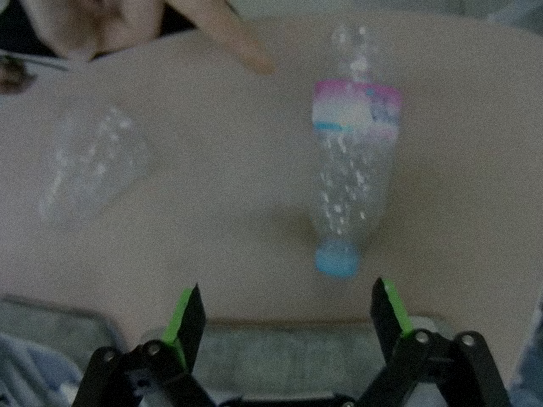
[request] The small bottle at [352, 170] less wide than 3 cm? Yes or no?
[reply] No
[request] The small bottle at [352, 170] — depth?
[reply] Approximately 19.1 cm
